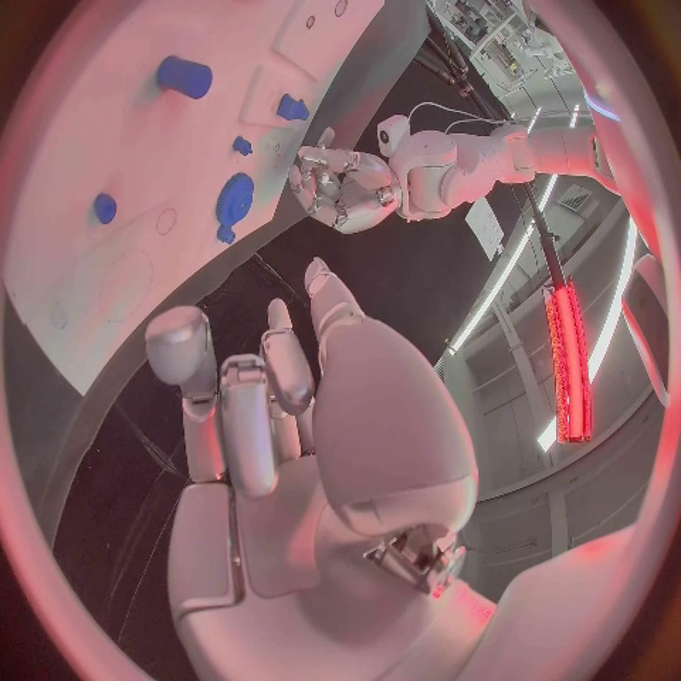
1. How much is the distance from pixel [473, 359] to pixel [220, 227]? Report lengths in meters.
3.69
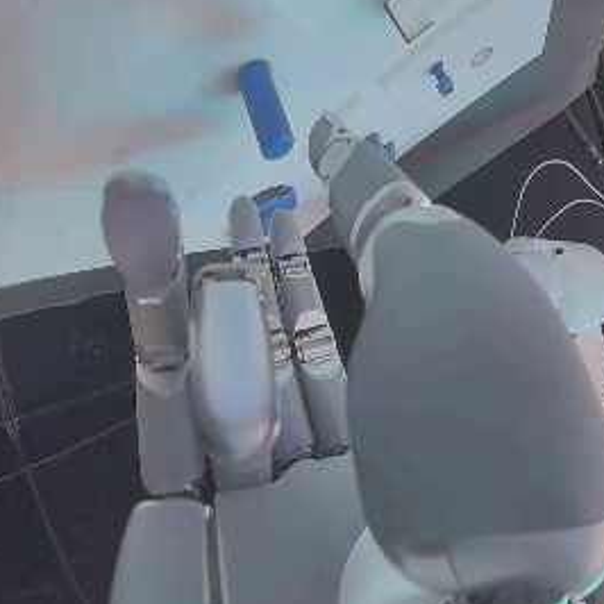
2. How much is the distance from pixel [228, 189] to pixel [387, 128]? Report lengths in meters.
0.15
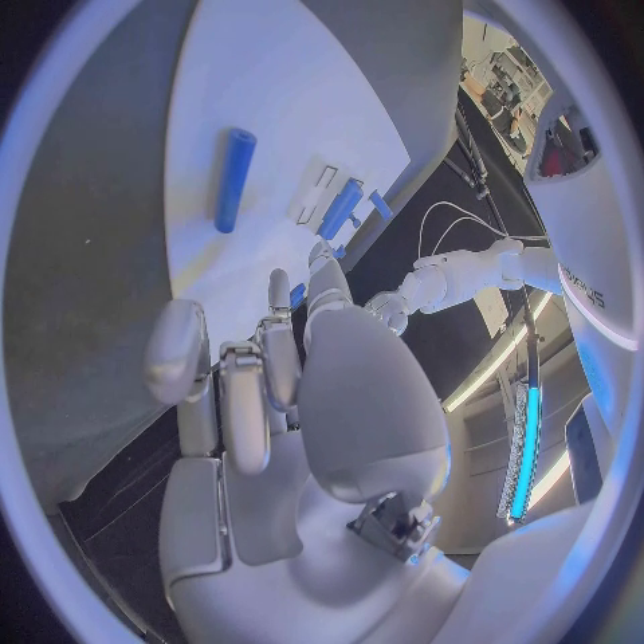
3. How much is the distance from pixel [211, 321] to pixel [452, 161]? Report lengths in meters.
0.90
